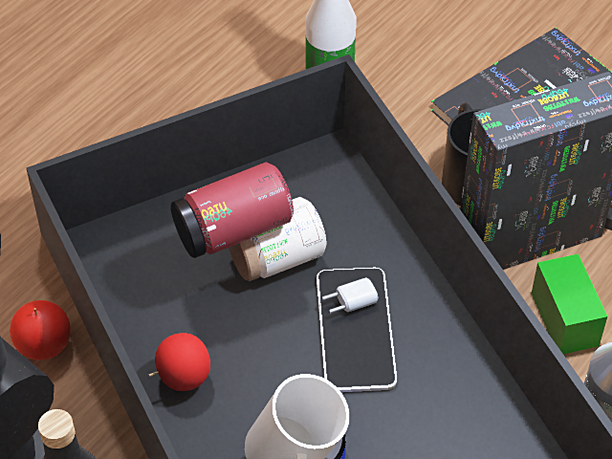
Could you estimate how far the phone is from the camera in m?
1.6 metres.
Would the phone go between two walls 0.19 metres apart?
Yes.
